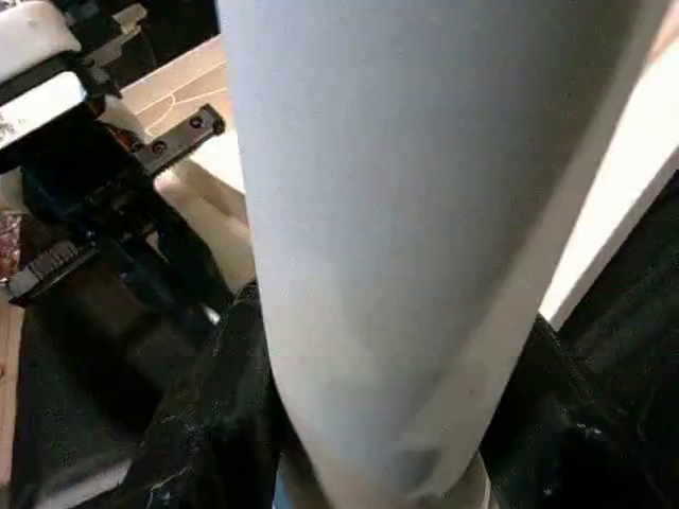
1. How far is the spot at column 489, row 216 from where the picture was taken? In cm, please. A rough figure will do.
5 cm
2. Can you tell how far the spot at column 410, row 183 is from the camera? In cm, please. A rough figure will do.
4 cm
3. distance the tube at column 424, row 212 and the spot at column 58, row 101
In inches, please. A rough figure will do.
6 in
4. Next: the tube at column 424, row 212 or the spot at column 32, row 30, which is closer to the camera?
the tube at column 424, row 212
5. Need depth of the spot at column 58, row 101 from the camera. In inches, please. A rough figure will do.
6 in
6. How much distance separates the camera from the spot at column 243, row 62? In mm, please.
44 mm
